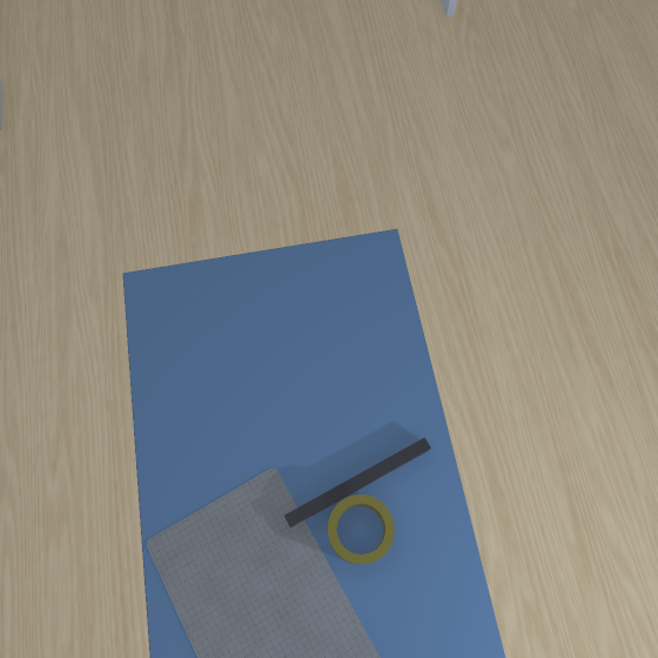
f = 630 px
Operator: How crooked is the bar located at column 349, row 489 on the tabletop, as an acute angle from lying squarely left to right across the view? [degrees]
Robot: approximately 28°
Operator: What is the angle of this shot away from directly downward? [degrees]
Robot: approximately 21°
